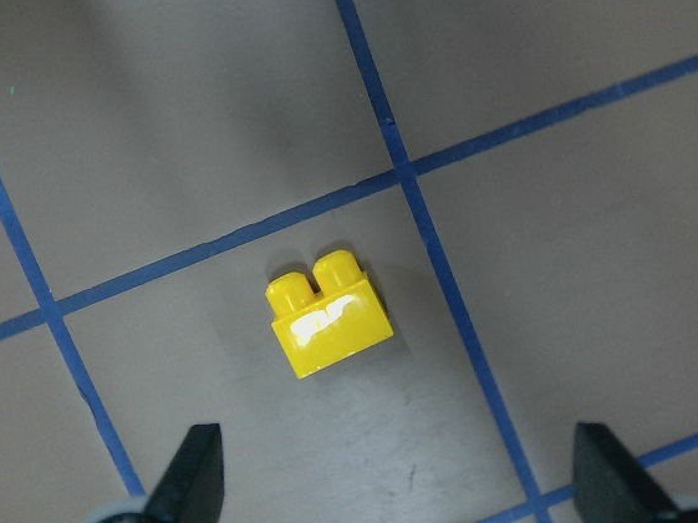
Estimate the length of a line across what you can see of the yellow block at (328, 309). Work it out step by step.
Actual span ≈ 6.2 cm
Edge pixels: (276, 335), (372, 289)
Apparent span = sqrt((372 - 276)^2 + (335 - 289)^2) = 106 px
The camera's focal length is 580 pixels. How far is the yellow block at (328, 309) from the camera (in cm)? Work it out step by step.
Distance from the camera = focal length * actual span / apparent span = 580 * 6.2 / 106 = 33.9 cm
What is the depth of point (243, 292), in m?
0.364
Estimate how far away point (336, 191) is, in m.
0.359
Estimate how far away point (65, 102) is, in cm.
34.9
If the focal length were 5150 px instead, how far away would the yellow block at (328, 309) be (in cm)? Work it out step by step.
Distance from the camera = focal length * actual span / apparent span = 5150 * 6.2 / 106 = 301.2 cm
